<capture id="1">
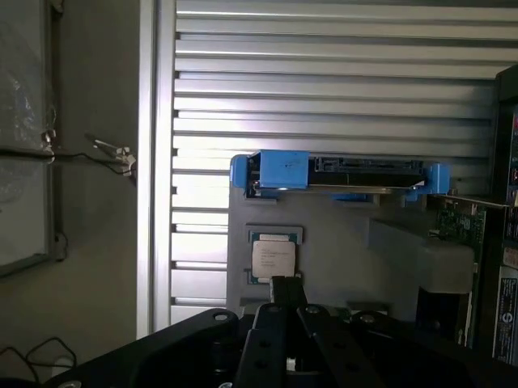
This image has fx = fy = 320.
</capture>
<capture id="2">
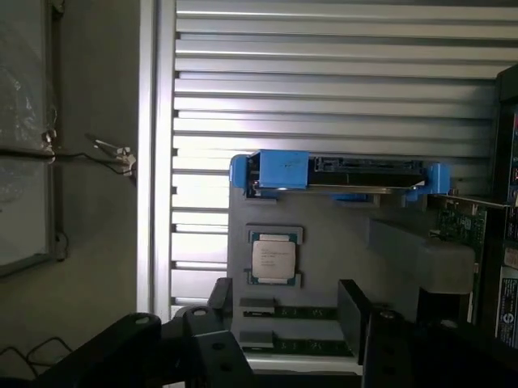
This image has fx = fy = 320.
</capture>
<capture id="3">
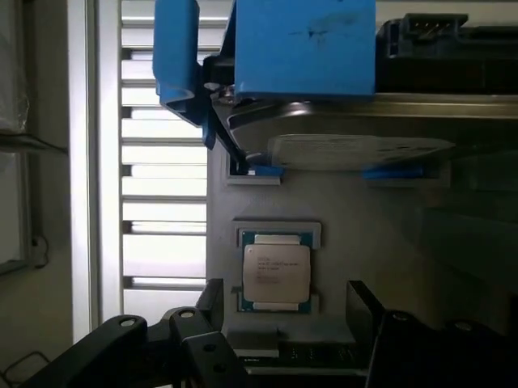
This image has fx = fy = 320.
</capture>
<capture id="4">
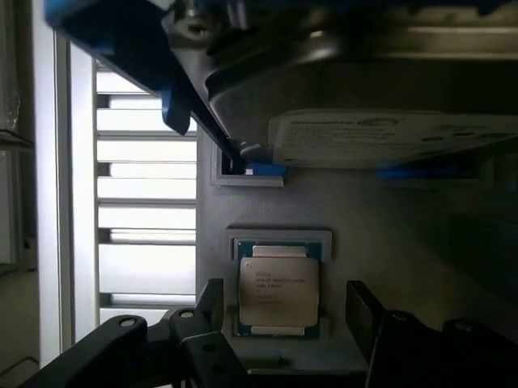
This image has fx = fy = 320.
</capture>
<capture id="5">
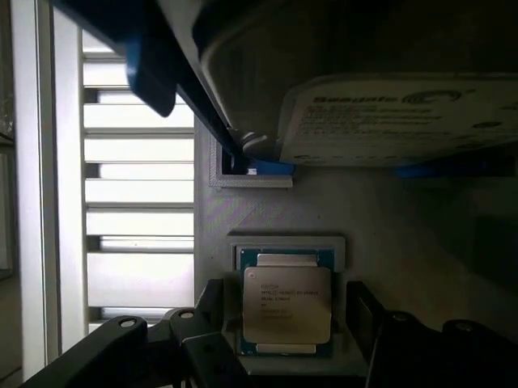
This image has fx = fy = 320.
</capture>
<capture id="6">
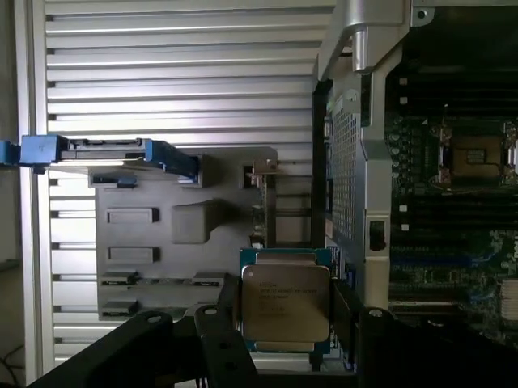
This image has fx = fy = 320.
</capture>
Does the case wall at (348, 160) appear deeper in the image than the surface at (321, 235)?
No.
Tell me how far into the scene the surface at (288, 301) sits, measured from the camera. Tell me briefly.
13.7 centimetres or so.
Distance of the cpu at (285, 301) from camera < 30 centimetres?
Yes.
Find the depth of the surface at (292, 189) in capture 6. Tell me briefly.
Around 37.8 centimetres.
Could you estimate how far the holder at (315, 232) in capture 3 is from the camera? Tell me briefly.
Close to 20.2 centimetres.
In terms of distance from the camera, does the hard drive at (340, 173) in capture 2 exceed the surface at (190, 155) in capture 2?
No.
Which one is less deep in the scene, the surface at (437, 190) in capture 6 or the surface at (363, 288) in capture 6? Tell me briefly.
The nearer one is the surface at (363, 288) in capture 6.
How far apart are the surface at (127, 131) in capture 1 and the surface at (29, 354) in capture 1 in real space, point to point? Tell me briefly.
Close to 93.7 centimetres.
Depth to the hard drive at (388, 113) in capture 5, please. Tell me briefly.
It's 5.8 centimetres away.
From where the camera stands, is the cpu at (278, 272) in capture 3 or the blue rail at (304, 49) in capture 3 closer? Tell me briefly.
The blue rail is the nearer one.
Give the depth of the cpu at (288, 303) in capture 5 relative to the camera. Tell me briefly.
Depth: 15.0 centimetres.
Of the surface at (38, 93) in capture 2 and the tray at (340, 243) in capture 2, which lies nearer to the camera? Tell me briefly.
The tray at (340, 243) in capture 2 is closest.
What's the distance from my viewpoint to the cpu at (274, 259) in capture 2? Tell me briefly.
About 31.3 centimetres.
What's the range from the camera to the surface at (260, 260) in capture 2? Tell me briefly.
Approximately 31.3 centimetres.
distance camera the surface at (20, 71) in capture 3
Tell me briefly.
92.7 centimetres.
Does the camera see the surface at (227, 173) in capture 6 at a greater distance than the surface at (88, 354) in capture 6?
Yes.
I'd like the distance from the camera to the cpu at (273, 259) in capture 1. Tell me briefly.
The camera is 31.4 centimetres from the cpu at (273, 259) in capture 1.
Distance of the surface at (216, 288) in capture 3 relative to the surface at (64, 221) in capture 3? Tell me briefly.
About 110.7 centimetres, straight-line.
